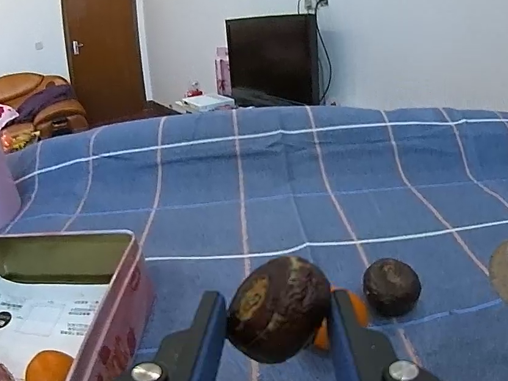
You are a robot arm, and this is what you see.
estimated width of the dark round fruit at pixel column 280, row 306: 2.7 centimeters
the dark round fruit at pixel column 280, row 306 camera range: 10.6 centimeters
